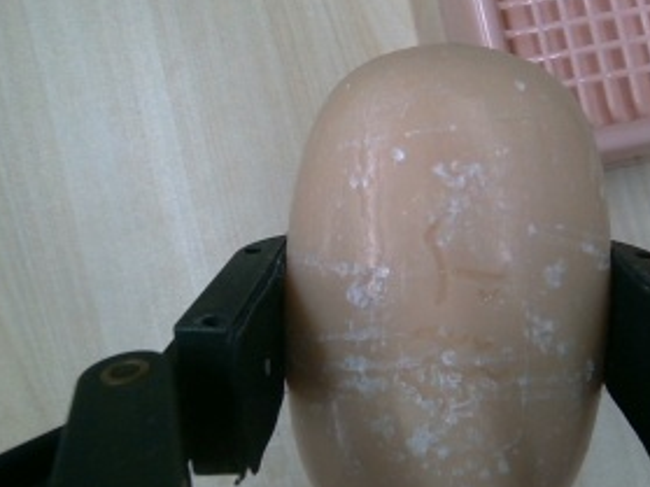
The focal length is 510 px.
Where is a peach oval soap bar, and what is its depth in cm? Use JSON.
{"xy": [450, 243], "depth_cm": 7.0}
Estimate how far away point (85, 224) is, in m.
0.173
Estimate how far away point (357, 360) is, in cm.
7.3
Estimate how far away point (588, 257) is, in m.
0.077
